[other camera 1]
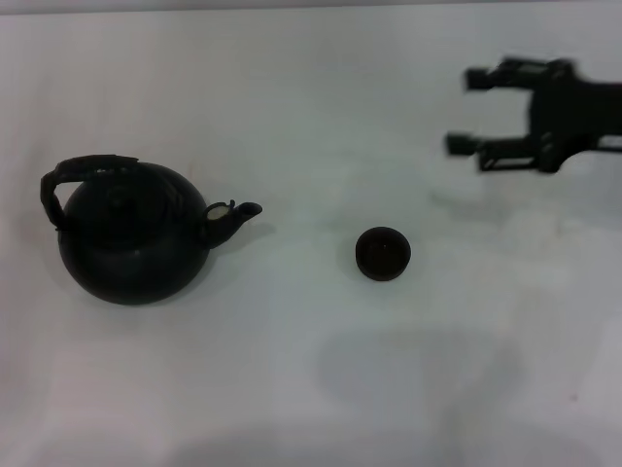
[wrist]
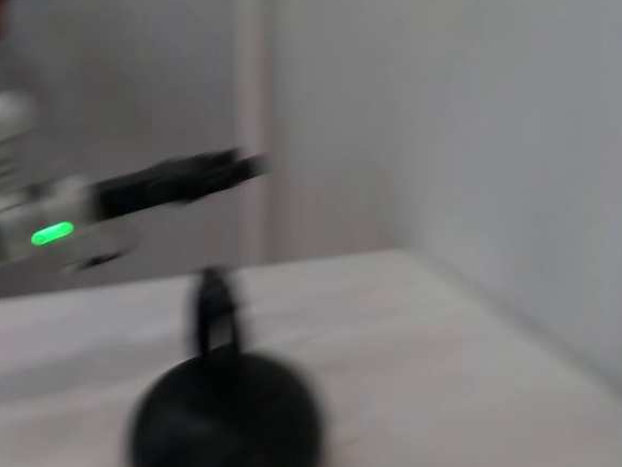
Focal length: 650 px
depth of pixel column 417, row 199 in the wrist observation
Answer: 83.0 cm
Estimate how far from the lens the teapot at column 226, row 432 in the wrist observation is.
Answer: 38.8 cm
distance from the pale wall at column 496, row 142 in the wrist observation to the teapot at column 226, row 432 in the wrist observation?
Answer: 41.6 cm
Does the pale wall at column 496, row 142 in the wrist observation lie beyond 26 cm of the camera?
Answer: Yes
